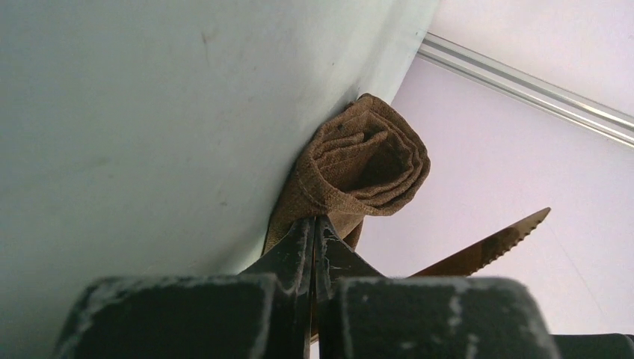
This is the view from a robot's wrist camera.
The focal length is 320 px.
Query: What's the camera depth reading for pixel x=604, y=173?
[A] 303 millimeters [B] 492 millimeters
Result: B
Query: In this picture, how far from the camera is the knife near x=487, y=250?
[A] 129 millimeters [B] 223 millimeters [C] 384 millimeters
Result: A
Query: Checking: how far is pixel x=304, y=152 from my camera right now?
[A] 57 millimeters [B] 121 millimeters
Result: B
Query: is pixel x=446, y=196 nearer to camera compared to pixel x=524, y=227
[A] No [B] Yes
Result: A
